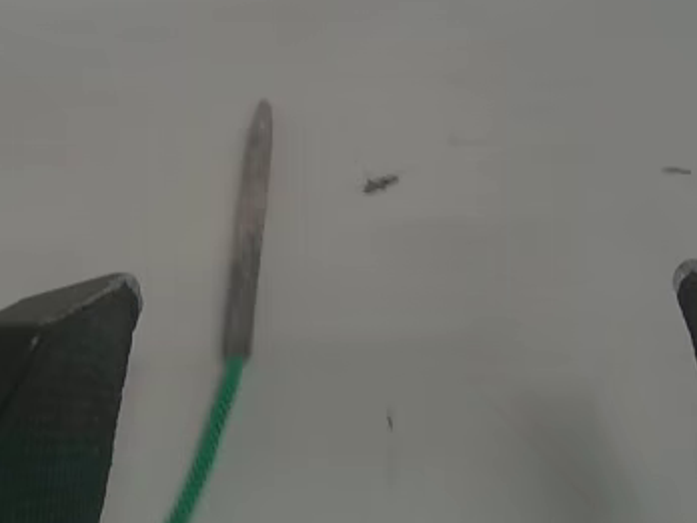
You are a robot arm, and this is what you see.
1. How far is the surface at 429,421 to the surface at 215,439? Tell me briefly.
Estimated: 0.032 m.
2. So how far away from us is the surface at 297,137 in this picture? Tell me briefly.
The camera is 0.153 m from the surface at 297,137.
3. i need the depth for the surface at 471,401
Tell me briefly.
I'd estimate 0.124 m.
